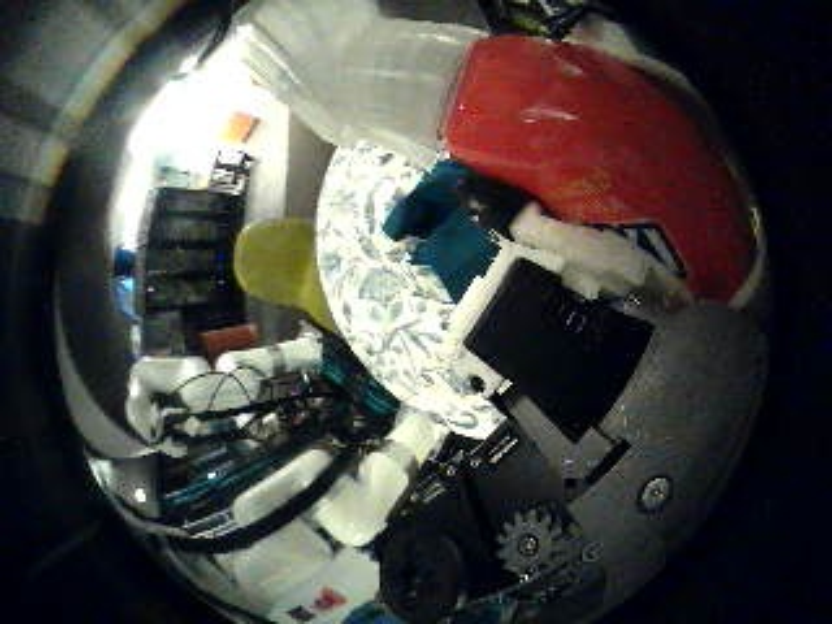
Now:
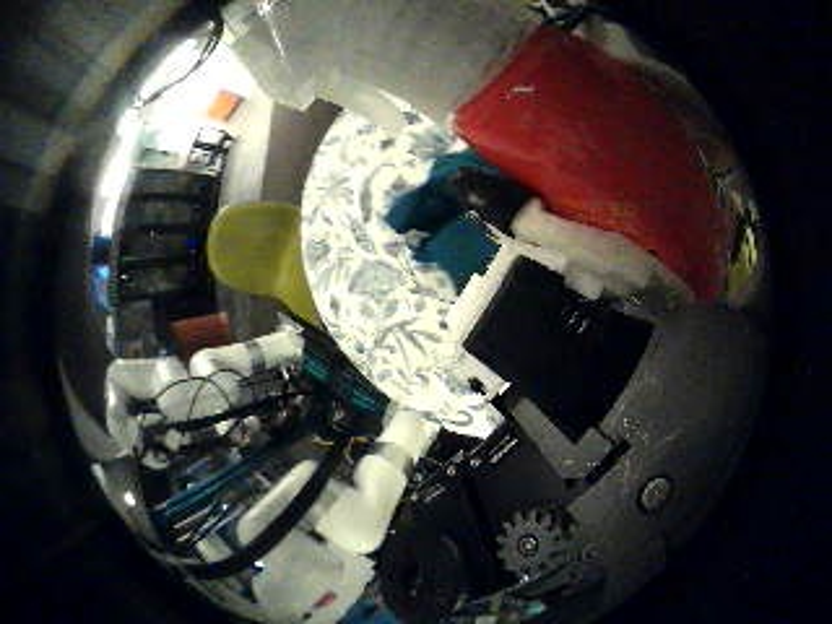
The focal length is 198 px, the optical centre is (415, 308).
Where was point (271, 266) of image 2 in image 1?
[293, 278]
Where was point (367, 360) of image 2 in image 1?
[377, 361]
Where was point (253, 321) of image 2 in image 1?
[280, 332]
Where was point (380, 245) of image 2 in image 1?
[385, 253]
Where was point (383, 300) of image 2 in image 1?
[389, 304]
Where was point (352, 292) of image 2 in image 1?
[361, 298]
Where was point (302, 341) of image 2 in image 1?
[321, 347]
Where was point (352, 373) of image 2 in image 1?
[365, 375]
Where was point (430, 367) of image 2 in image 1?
[433, 367]
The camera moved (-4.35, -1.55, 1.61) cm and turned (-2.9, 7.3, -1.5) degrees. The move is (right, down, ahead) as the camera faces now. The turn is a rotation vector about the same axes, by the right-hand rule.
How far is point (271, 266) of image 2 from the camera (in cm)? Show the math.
Same point in image 1: (293, 278)
Lens distortion: too large to triangulate
Depth by eye ≈ 85.7 cm
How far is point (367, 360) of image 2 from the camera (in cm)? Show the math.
Same point in image 1: (377, 361)
Lens distortion: small
Corrected for the turn = (377, 361) rotated by (2.9, -7.3, 1.5) degrees = (349, 351)
Shift in x = 349 − 367 = -18 px
Pixels from centre = 349 − 415 = -66 px
Depth = (focal length × move right − pixels from centre × move ahead) / shift = (198 × (-4.35) − (-66) × 1.61) / (-18) = (-861.3 − (-106.26)) / (-18) = -755.04 / (-18) = 41.9 cm
